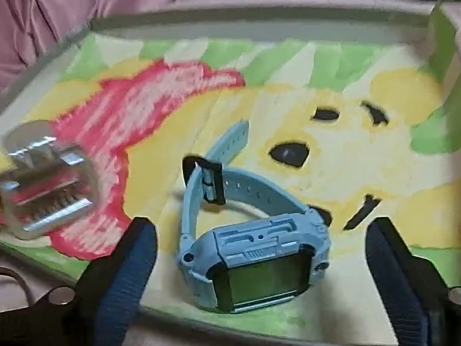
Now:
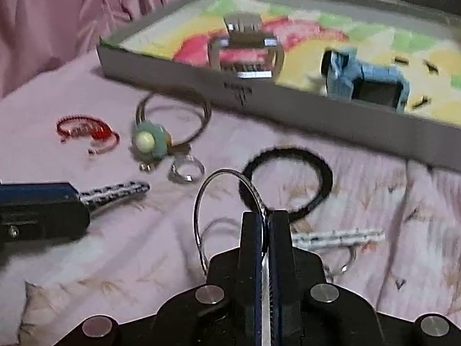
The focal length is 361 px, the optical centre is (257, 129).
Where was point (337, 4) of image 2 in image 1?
[232, 24]
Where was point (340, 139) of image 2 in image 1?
[218, 340]
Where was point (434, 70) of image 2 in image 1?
[381, 120]
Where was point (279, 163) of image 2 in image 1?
out of view
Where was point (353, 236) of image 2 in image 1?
out of view
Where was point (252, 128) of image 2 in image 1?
hidden
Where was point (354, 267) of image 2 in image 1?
out of view
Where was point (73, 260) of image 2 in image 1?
out of view
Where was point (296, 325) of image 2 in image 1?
on the gripper
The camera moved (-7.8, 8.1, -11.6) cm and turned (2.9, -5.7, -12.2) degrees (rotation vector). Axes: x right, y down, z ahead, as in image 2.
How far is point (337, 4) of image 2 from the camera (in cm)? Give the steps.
Match in image 1: (232, 24)
Lens distortion: too large to triangulate
Depth by eye ≈ 43.7 cm
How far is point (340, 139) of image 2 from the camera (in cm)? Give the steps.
Match in image 1: (218, 340)
Lens distortion: too large to triangulate
Depth by eye ≈ 24.1 cm
